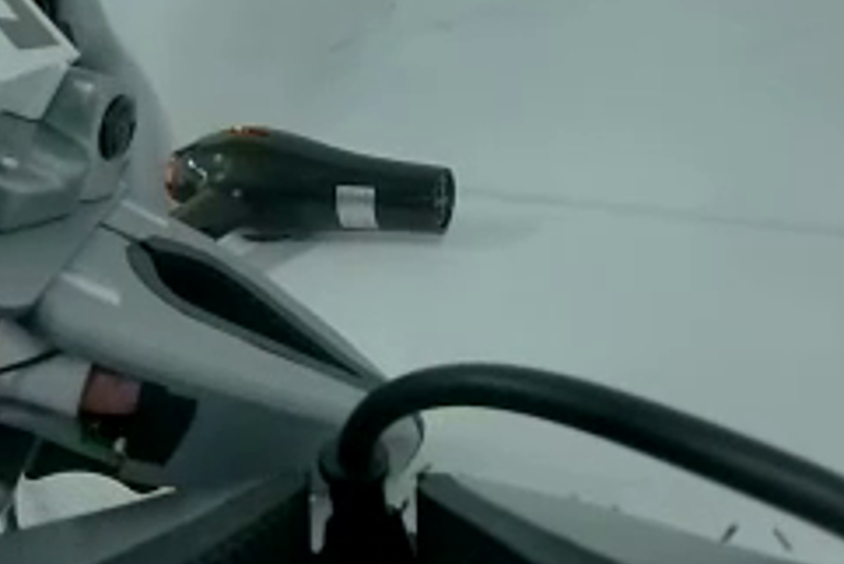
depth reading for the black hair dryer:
36.5 centimeters
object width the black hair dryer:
6.8 centimeters
